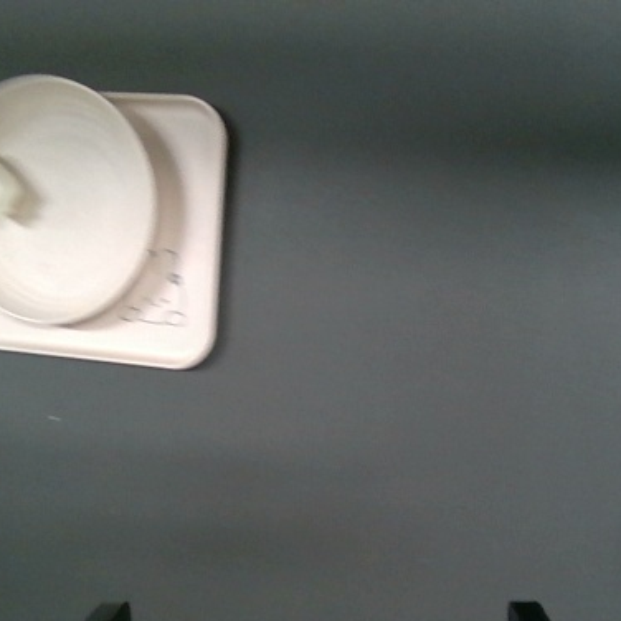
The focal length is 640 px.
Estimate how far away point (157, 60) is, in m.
0.522
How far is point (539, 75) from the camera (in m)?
0.476
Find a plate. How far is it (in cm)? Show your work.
Location: (56, 263)
Edge pixels: (28, 319), (74, 83)
Apparent size = sqrt((74 - 28)^2 + (319 - 83)^2) = 240 px
Actual size ≈ 20.4 cm
Distance from the camera = focal length * actual size / apparent size = 640 * 20.4 / 240 = 54.4 cm
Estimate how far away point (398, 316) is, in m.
0.515
